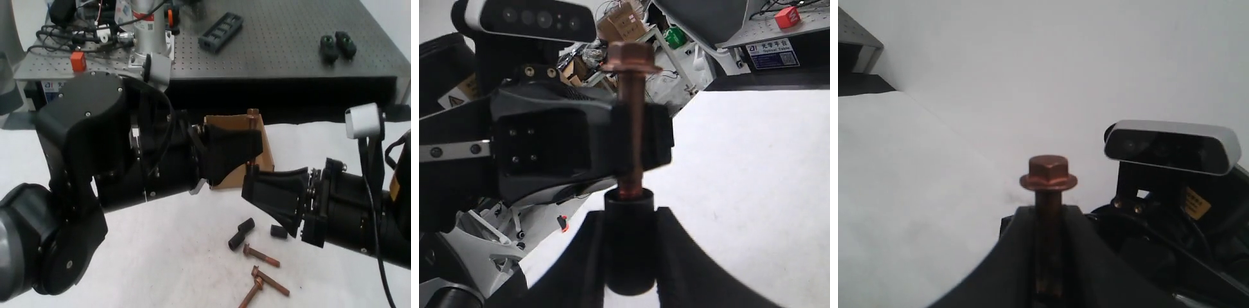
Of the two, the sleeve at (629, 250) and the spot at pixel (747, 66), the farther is the spot at pixel (747, 66).
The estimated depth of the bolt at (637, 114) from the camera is 10.3 cm.
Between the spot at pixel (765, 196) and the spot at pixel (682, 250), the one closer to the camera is the spot at pixel (682, 250).
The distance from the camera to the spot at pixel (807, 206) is 37.1 cm.
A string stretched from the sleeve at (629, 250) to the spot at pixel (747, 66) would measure 77.9 cm.
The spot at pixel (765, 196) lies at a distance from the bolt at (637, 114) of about 37.6 cm.
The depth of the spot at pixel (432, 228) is 17.2 cm.
